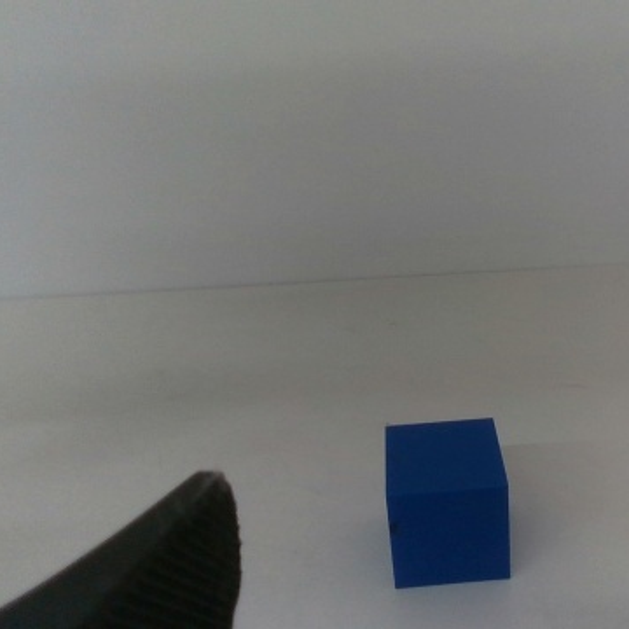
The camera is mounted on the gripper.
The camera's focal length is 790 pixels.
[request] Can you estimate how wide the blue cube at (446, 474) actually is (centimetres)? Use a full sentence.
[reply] Width-wise, the blue cube at (446, 474) comes in at 4.7 cm.
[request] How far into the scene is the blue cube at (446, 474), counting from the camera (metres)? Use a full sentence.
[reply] In camera coordinates, the blue cube at (446, 474) has a depth of 0.323 m.
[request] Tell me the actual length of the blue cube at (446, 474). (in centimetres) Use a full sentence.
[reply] From one end to the other, the blue cube at (446, 474) is roughly 6.7 cm.
